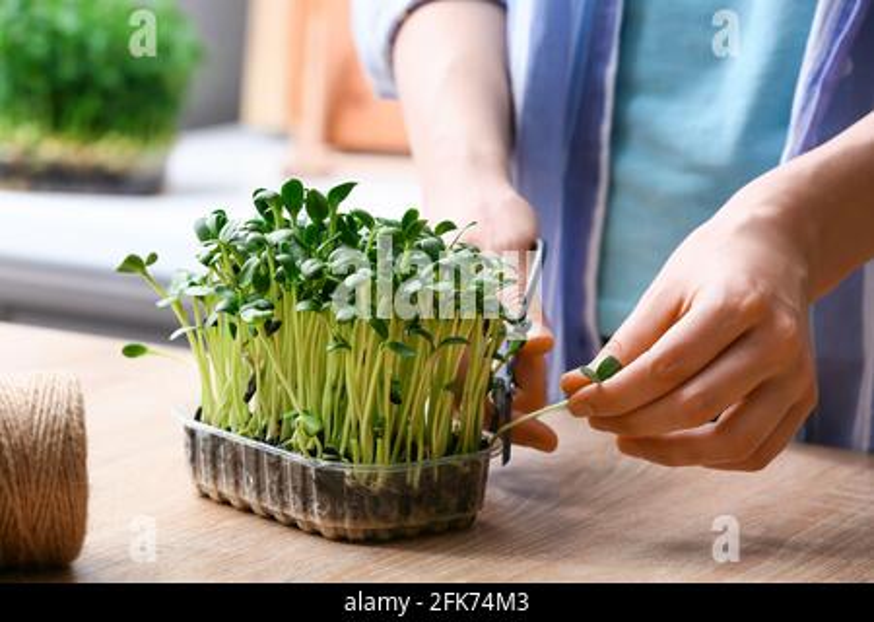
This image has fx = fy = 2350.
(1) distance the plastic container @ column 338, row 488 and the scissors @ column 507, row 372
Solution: 11.1 centimeters
